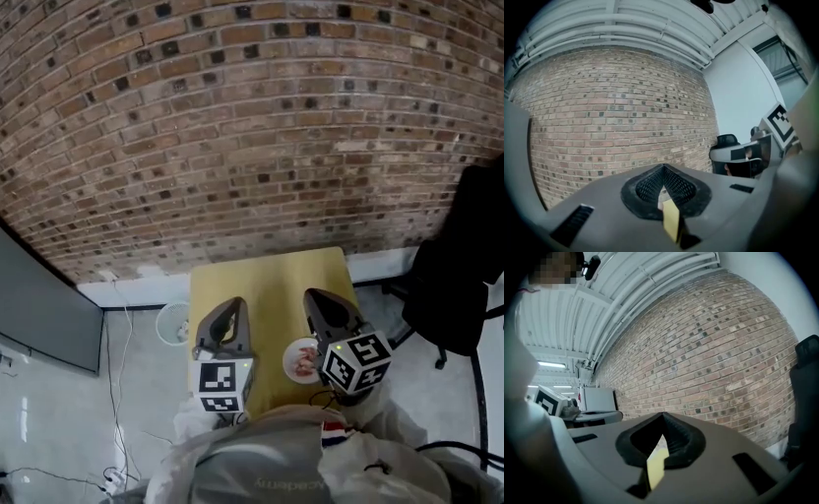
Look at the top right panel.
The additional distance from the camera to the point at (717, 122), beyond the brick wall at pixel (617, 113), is 63.1 cm.
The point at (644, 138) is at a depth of 63.4 cm.
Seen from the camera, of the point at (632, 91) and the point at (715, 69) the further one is the point at (715, 69).
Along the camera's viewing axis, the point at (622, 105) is 60.3 cm out.
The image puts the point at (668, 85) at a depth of 85.9 cm.
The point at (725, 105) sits 107.1 cm from the camera.
